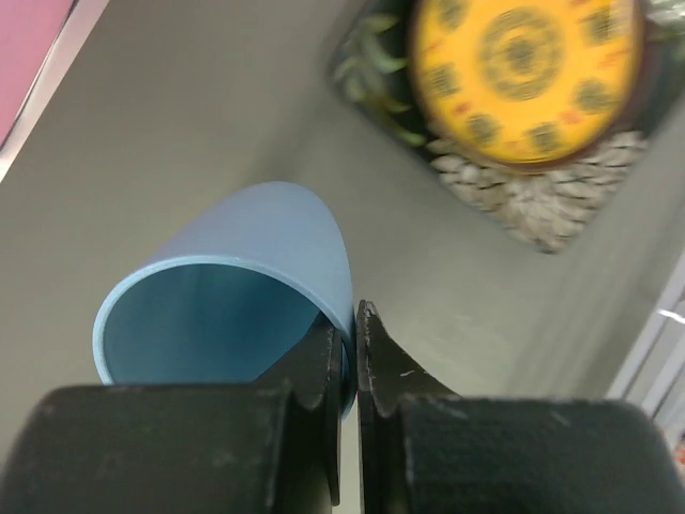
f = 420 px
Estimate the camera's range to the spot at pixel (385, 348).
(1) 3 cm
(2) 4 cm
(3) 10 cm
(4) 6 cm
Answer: (3) 10 cm
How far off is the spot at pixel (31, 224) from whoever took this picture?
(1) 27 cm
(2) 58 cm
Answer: (1) 27 cm
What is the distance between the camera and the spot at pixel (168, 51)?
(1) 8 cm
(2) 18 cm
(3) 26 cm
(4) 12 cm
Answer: (3) 26 cm
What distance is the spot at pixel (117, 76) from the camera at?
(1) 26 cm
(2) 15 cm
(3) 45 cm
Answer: (1) 26 cm
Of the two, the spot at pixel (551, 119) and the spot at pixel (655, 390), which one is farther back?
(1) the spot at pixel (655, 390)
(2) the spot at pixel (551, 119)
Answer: (1) the spot at pixel (655, 390)
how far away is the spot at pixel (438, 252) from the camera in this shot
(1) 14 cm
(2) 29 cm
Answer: (2) 29 cm
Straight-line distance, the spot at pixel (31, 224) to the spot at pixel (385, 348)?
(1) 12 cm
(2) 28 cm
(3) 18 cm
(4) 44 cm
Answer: (2) 28 cm
